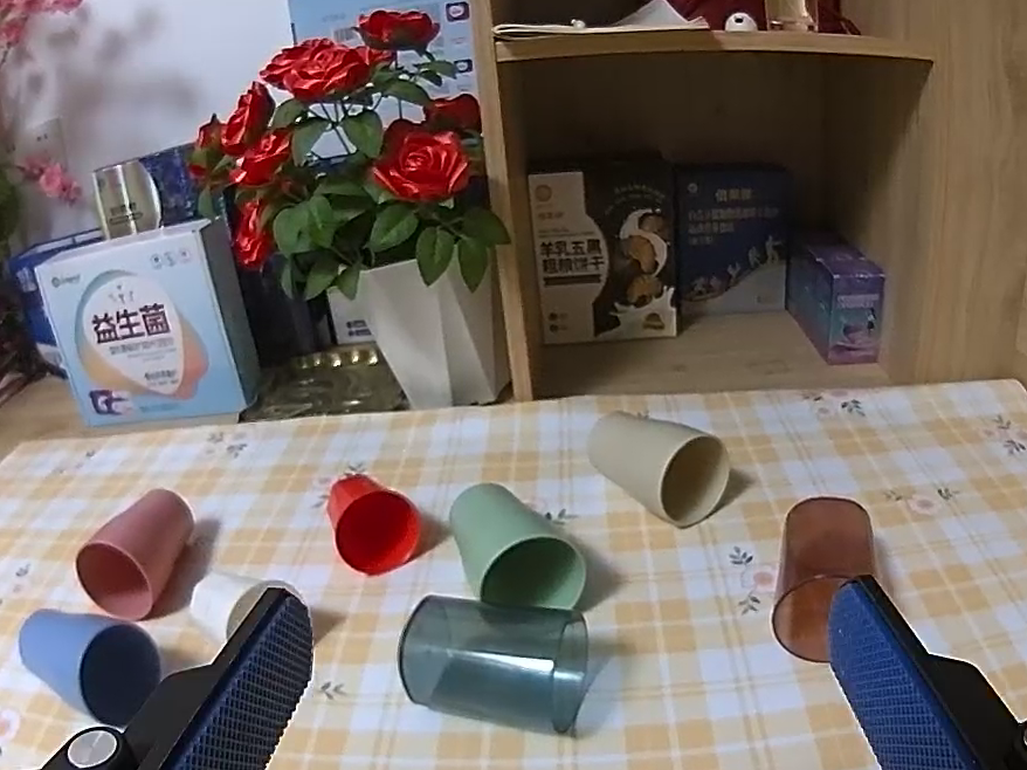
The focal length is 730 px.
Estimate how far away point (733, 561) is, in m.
0.488
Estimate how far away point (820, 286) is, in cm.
80.1
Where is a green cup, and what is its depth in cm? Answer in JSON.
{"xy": [501, 521], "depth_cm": 44.4}
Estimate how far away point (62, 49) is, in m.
0.844
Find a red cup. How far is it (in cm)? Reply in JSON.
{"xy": [123, 569], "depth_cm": 47.0}
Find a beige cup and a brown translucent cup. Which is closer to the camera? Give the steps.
Beige cup: pixel (689, 483), depth ≈ 54.7 cm
Brown translucent cup: pixel (825, 531), depth ≈ 40.5 cm
Depths: 40.5 < 54.7
Answer: brown translucent cup
